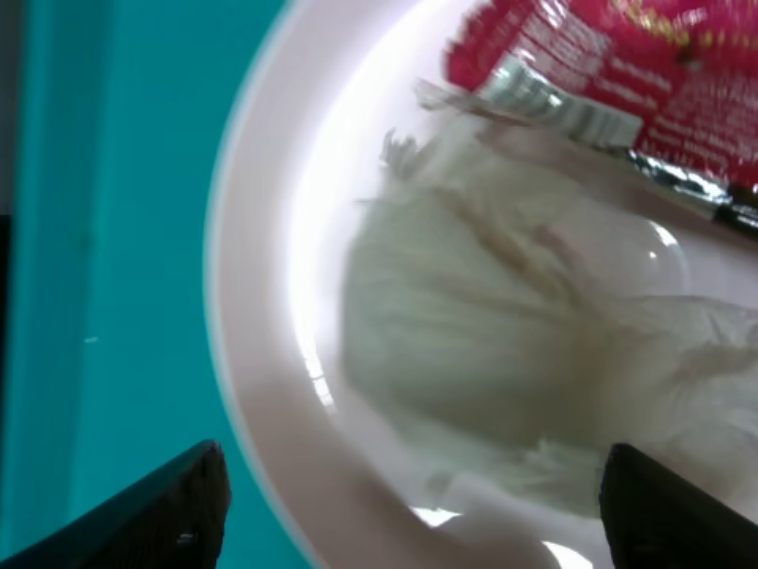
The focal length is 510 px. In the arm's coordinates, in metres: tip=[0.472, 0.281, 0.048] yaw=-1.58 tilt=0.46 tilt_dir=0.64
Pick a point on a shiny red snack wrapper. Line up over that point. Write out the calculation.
Shiny red snack wrapper: pixel (686, 81)
Going straight down, the gripper lands at: (452, 413)
Error right in the picture ≈ 0.048 m
Error up in the picture ≈ 0.074 m
Picture right, in the arm's axes = (cos(yaw), sin(yaw)) = (cos(-1.58), sin(-1.58)) = (-0.009, -1.000)
Picture up, in the arm's axes = (-sin(yaw), cos(yaw)) = (1.000, -0.009)
Move = error right × picture right + error up × picture up = 0.048 × (-0.009, -1.000) + 0.074 × (1.000, -0.009) = (0.074, -0.049) m
New position = tip + move = (0.472, 0.281) + (0.074, -0.049) = (0.546, 0.232) m
Length of the move = √(0.074² + (-0.049)²) = 0.089 m
Lined up before moving (within 0.02 m)? 0.089 ≥ 0.02, so no
